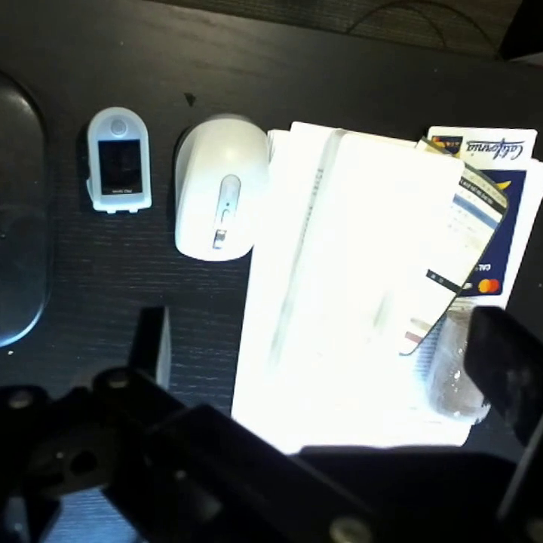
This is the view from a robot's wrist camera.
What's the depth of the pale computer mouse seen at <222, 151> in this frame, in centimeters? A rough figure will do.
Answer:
Roughly 34 cm.
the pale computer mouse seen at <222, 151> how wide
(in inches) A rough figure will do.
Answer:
Roughly 2 in.
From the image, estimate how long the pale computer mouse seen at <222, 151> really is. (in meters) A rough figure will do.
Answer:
Roughly 0.09 m.
